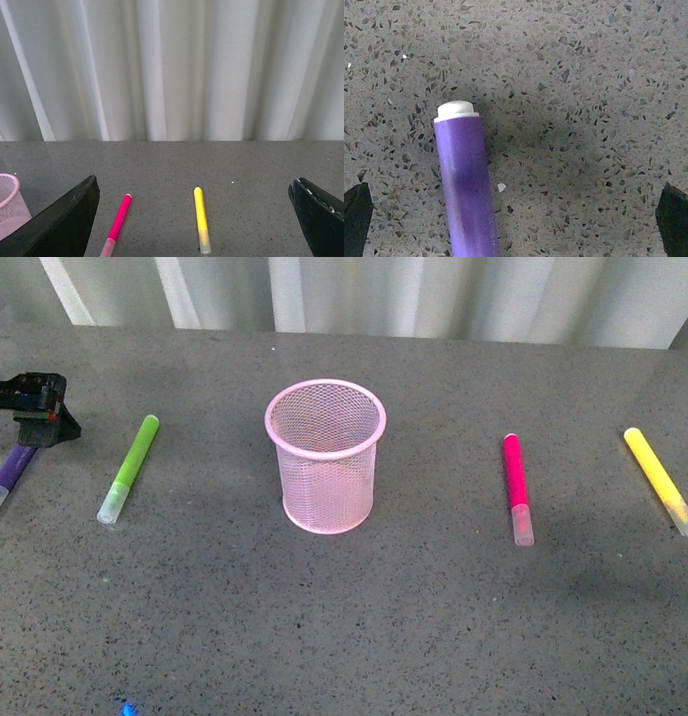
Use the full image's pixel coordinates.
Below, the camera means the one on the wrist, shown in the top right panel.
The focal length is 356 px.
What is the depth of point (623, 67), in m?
0.132
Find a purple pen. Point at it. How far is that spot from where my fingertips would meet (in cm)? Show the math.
Where the fingertips would meet: pixel (510, 199), depth ≈ 10.2 cm
Purple pen: pixel (469, 236), depth ≈ 11.5 cm
Forward = object depth - fingertip depth = 11.5 - 10.2 = 1.3 cm
Right of the fingertips ≈ -1.2 cm
Down from the fingertips ≈ 1.5 cm
Straight-line distance = sqrt(forward^2 + right^2 + down^2) = sqrt(1.3^2 + (-1.2)^2 + 1.5^2) = 2.3 cm
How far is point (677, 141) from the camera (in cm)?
12.9
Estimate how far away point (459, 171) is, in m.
0.116
